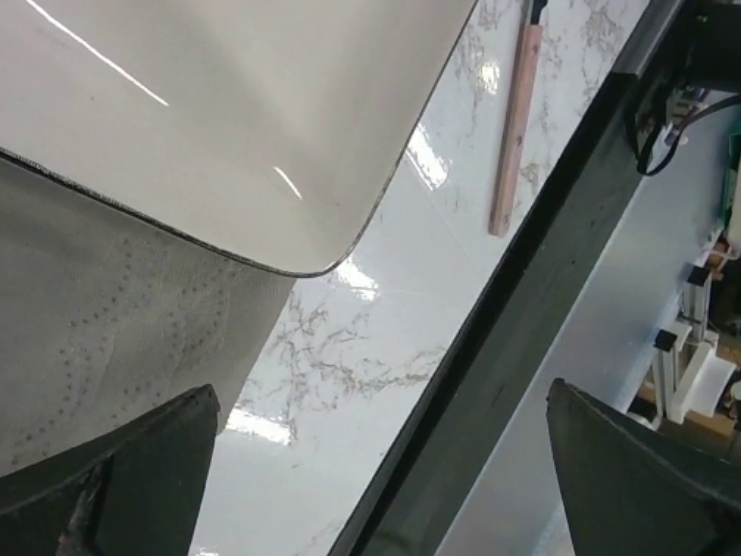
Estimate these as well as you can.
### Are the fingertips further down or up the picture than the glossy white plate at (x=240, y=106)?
down

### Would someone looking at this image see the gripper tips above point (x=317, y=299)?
no

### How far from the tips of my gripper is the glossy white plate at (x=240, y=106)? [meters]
0.101

